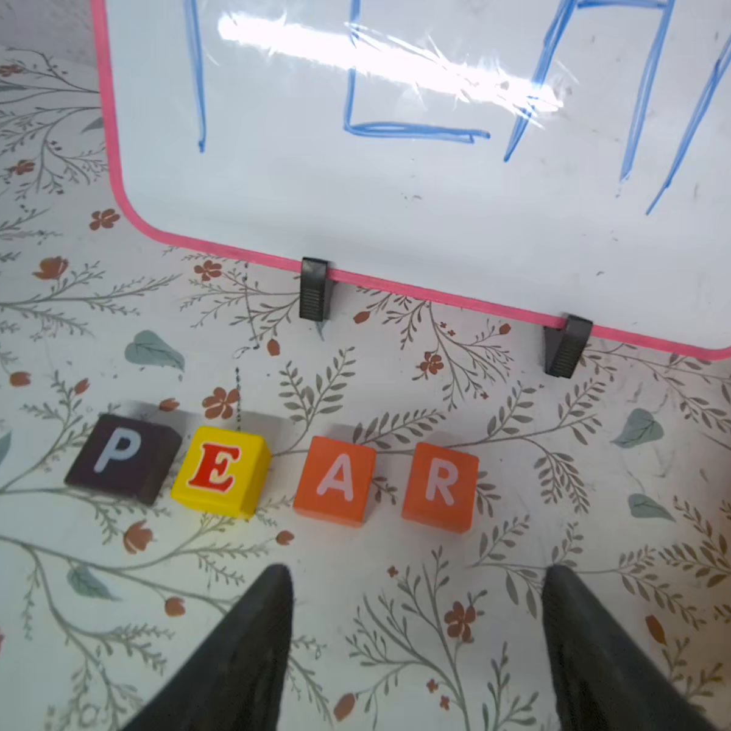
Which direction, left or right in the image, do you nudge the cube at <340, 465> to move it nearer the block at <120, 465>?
Left
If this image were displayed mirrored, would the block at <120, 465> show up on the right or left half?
Right
